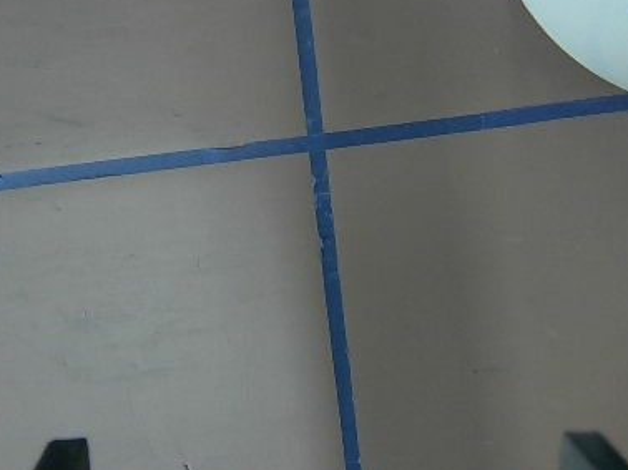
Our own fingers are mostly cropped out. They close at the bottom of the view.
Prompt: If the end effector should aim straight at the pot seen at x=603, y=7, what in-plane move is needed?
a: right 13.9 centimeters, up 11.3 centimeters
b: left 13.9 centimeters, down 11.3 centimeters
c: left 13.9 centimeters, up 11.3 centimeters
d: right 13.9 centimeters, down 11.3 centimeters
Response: a

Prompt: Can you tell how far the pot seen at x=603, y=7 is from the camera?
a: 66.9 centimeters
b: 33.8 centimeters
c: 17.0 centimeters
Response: b

